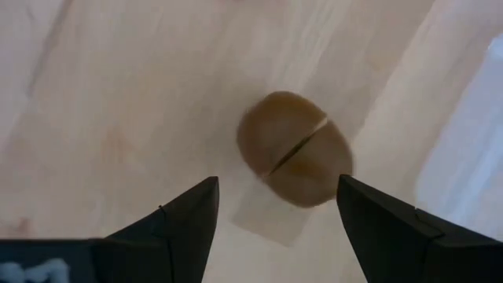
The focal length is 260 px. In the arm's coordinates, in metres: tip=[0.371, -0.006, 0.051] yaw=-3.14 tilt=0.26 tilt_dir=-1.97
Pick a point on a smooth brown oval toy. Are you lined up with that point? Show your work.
Smooth brown oval toy: at (294, 148)
Going straight down, the gripper lands at: (267, 173)
Gap right in the picture ≈ 0.014 m
Gap up in the picture ≈ 0.013 m
Picture right, in the arm's axes = (cos(yaw), sin(yaw)) = (cos(-3.14), sin(-3.14)) = (-1.000, -0.002)
Picture up, in the arm's axes = (-sin(yaw), cos(yaw)) = (0.002, -1.000)
Move = gap right * picture right + gap up * picture up = 0.014 * (-1.000, -0.002) + 0.013 * (0.002, -1.000) = (-0.014, -0.013) m
New position = tip + move = (0.371, -0.006) + (-0.014, -0.013) = (0.357, -0.019) m
Distance to move = sqrt((-0.014)^2 + (-0.013)^2) = 0.019 m
Lined up (within 0.02 m)? 0.019 < 0.02, so yes
